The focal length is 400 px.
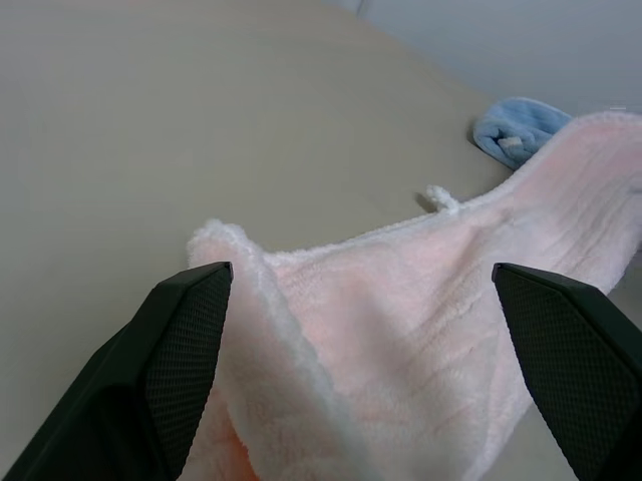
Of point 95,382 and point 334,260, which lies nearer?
point 95,382

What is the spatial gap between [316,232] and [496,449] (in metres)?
0.124

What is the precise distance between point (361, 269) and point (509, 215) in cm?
14.6

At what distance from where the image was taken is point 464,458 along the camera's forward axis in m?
0.134

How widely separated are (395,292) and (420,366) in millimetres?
39

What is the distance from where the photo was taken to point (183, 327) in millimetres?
72

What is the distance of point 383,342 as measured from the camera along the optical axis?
164 mm

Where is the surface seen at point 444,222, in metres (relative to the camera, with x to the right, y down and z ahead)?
(0.076, -0.012, 0.244)

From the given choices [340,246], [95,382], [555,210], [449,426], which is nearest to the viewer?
[95,382]

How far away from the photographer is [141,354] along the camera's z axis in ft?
0.202

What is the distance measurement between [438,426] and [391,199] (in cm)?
15.8

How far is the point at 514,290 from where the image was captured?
9.6cm

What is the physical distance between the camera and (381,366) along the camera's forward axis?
0.155m

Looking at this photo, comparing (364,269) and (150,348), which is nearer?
(150,348)

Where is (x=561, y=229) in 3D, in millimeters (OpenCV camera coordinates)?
(170, -8, 279)

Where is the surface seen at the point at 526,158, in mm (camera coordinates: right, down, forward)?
(204, -83, 394)

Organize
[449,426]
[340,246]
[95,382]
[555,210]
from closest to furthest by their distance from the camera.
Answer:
1. [95,382]
2. [449,426]
3. [340,246]
4. [555,210]

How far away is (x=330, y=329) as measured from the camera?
6.32 inches

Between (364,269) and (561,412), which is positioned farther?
(364,269)

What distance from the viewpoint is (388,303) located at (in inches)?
7.09

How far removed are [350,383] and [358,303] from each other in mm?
40

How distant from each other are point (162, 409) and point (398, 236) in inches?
6.74

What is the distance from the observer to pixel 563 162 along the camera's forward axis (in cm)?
31.9
